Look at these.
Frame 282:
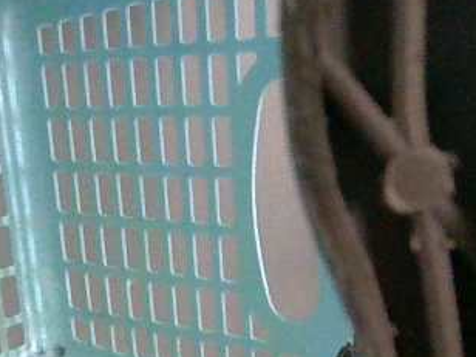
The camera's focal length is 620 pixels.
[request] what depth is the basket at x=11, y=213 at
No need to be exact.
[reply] around 34 cm
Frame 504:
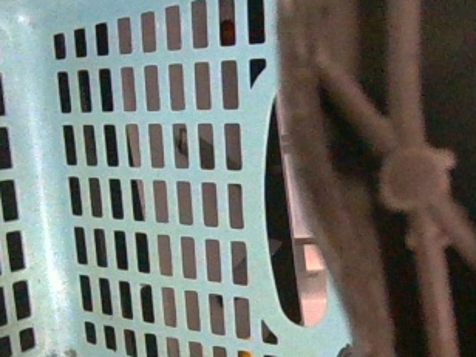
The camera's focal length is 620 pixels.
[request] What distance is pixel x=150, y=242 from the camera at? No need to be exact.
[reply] around 33 cm
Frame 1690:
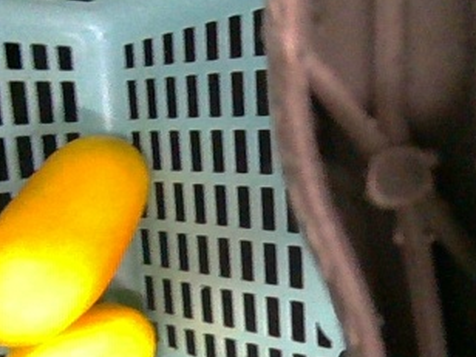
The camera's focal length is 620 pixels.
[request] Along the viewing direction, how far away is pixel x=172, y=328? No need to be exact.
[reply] around 34 cm
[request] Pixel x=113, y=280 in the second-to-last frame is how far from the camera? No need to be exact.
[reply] around 35 cm
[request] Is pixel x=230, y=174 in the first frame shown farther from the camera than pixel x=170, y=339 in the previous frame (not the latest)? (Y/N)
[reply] N
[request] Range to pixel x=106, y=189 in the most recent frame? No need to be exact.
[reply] around 30 cm
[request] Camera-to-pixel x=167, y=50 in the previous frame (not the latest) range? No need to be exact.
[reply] around 30 cm
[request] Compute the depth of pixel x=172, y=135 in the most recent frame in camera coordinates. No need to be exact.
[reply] around 37 cm
